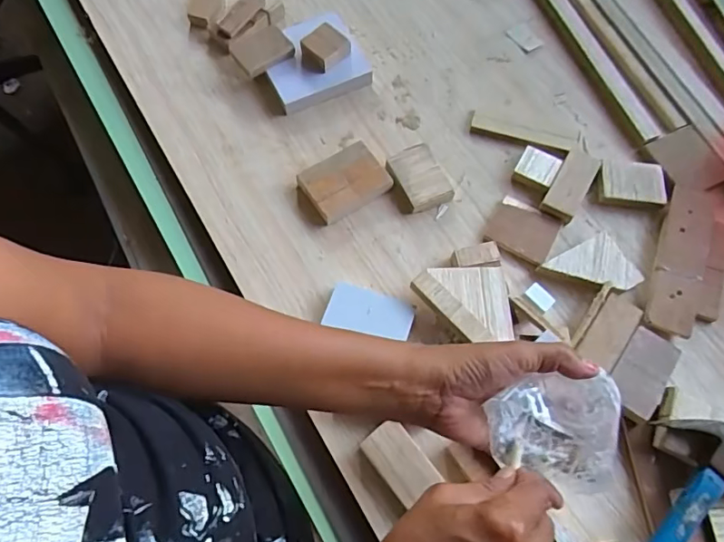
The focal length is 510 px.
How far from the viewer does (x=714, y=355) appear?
0.471 m

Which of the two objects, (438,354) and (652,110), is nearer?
(438,354)

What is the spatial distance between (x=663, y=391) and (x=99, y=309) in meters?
0.448

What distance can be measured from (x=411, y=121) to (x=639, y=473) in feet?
1.350

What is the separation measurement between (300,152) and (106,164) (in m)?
0.254

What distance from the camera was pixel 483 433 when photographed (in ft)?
1.089

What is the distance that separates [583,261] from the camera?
19.39 inches

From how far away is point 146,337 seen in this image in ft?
0.949

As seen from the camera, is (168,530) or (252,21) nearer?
(168,530)

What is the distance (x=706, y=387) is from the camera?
18.16 inches

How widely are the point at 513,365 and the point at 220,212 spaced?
345 millimetres

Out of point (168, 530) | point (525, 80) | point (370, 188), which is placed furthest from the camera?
point (525, 80)

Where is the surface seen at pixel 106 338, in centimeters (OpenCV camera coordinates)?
(-14.2, 3.8, 28.2)

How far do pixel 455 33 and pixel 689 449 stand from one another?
504 mm

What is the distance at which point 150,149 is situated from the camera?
1.847ft

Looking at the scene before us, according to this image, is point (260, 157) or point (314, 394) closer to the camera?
point (314, 394)

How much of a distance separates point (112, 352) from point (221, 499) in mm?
102

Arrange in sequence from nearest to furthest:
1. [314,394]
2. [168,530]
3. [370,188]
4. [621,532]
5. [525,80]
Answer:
[168,530] → [314,394] → [621,532] → [370,188] → [525,80]

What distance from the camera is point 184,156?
1.784 feet

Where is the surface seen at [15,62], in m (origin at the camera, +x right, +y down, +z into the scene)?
(-0.932, -0.561, 1.368)

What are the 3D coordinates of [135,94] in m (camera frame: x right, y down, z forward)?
(-0.258, -0.201, 0.579)

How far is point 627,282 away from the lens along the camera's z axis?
19.10 inches

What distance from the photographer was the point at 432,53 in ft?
2.007
